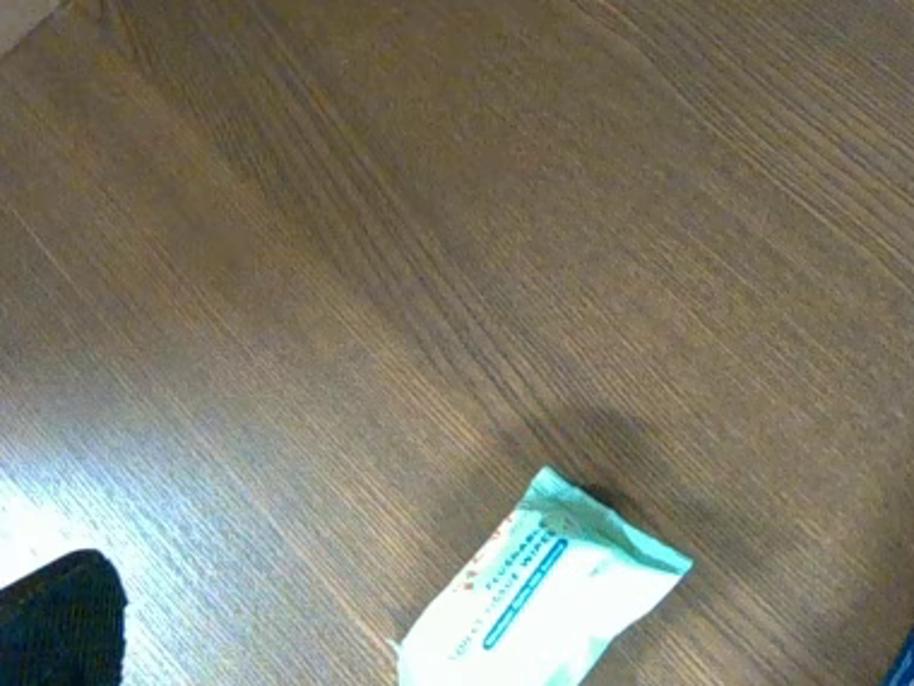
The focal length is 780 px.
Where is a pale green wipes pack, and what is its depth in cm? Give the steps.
Location: (571, 571)
Edge pixels: (458, 573), (582, 676)
Span in the image = √((582 − 458)² + (676 − 573)²) = 161 px
Real span ≈ 6.2 cm
Depth = focal length × real span ÷ span in the image = 780 × 6.2 ÷ 161 = 30.0 cm
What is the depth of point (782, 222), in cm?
35.3
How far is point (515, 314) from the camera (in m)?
0.36
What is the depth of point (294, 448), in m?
0.36
